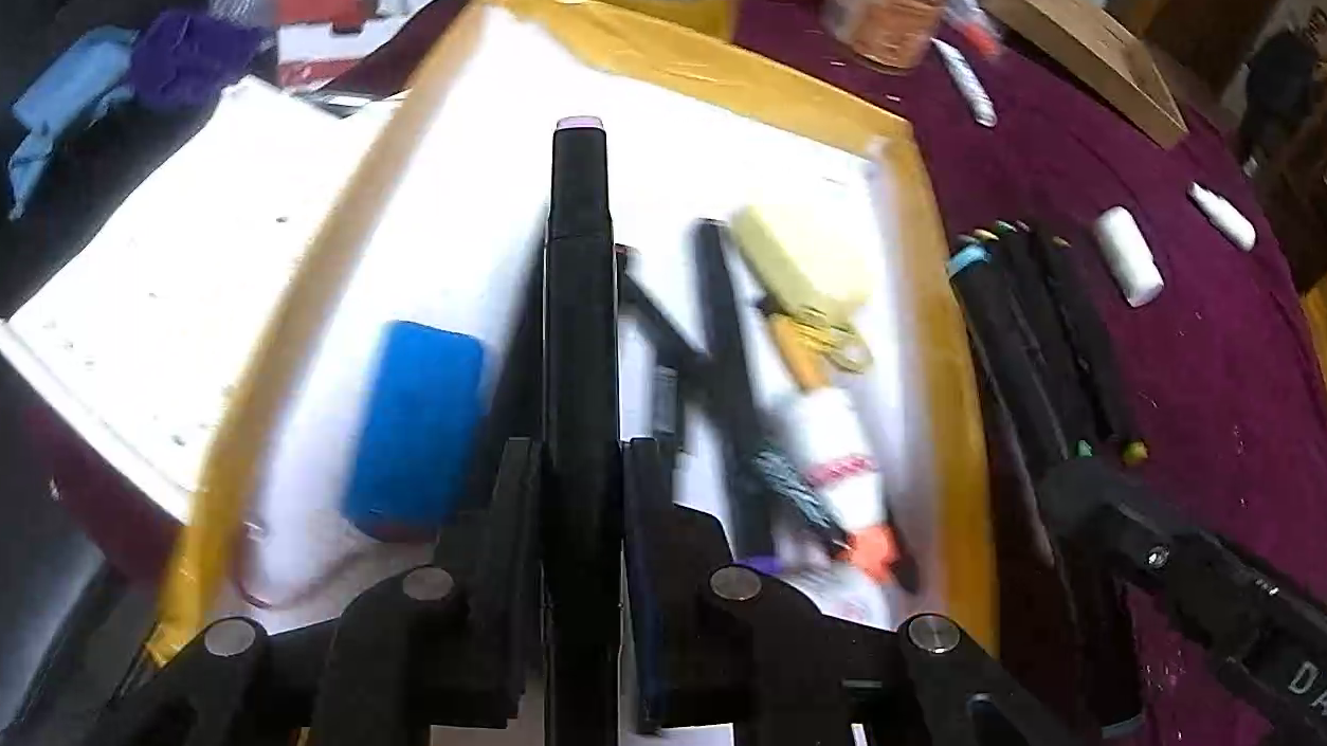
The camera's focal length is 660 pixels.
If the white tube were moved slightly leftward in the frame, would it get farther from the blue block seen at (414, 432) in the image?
No
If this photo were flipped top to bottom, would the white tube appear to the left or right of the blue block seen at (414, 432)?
Right
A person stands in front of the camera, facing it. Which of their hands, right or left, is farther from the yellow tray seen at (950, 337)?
Right
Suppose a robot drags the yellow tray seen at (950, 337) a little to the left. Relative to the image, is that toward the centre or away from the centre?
Toward the centre
